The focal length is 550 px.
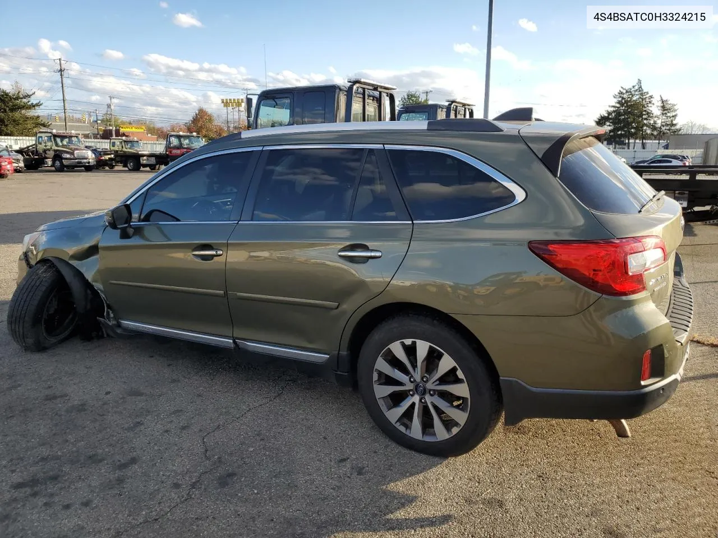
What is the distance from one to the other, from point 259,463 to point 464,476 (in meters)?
1.09

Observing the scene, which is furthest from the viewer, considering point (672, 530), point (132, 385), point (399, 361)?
point (132, 385)

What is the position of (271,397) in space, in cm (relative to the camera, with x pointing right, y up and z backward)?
(-60, -87, -372)

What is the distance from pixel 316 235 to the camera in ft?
10.3

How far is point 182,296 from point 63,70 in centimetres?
8791

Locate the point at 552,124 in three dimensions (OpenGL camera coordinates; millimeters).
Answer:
(1130, 846, -3184)

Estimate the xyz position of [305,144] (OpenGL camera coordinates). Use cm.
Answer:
(-33, 77, -338)

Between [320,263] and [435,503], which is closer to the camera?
[435,503]

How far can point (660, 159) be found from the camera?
135ft

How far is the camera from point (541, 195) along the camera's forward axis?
2.60 metres

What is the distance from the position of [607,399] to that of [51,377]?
375 centimetres

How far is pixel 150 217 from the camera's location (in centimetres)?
397

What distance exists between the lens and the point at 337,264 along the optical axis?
303cm

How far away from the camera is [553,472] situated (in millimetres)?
2830

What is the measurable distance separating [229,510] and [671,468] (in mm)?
2250

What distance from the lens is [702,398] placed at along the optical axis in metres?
3.56

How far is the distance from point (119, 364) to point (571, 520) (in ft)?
11.1

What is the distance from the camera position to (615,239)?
243 cm

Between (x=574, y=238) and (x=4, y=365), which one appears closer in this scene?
(x=574, y=238)

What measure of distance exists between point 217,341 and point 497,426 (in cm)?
188

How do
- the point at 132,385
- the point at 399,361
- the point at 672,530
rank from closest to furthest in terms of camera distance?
the point at 672,530
the point at 399,361
the point at 132,385

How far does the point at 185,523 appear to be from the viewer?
2.48 m
